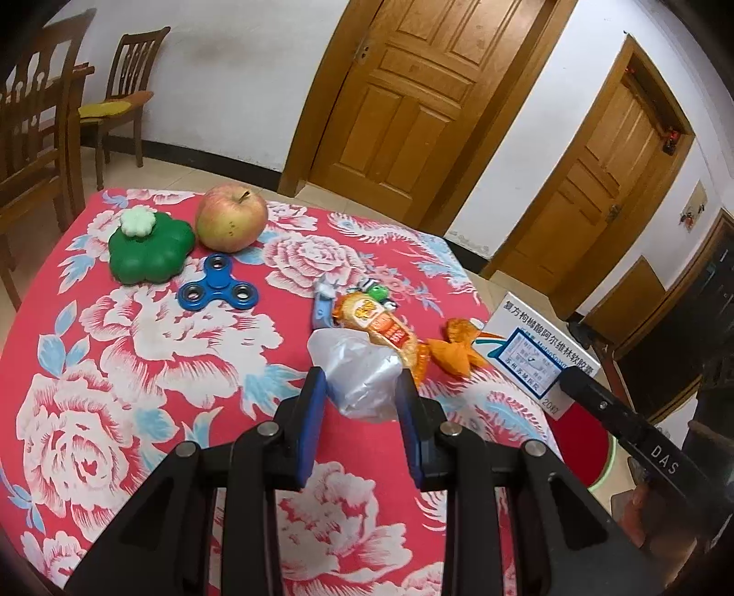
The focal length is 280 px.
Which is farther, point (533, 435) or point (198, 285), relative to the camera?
point (533, 435)

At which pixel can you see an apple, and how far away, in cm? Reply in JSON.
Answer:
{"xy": [230, 225], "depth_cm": 22.5}

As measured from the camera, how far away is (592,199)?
1.401 meters

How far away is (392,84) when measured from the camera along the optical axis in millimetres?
1219

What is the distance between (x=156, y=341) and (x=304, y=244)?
0.199 metres

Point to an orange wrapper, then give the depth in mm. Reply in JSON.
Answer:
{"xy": [454, 349], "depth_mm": 267}

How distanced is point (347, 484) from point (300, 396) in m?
0.109

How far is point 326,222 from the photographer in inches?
14.61

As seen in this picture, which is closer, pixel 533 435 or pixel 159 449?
pixel 159 449

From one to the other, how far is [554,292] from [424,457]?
246.2 cm

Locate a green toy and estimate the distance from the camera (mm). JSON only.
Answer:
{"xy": [149, 252], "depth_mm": 193}

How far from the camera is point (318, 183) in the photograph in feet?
5.531

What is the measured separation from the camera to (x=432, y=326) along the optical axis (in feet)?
0.996

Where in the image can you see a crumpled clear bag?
(363, 372)

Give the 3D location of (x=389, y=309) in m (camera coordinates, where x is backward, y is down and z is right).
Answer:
(-0.280, 0.006, 0.026)

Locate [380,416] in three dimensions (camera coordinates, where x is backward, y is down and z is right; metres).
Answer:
(-0.119, 0.051, 0.007)

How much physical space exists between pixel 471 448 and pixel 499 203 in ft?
5.286

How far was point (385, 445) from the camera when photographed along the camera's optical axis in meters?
0.191

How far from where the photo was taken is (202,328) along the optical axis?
0.651 ft

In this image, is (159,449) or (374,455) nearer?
(159,449)

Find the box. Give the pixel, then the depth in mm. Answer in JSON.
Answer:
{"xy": [532, 353], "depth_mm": 165}

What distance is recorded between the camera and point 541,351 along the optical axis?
6.34 inches

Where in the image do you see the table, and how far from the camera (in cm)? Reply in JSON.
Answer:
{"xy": [138, 330], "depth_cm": 17.0}
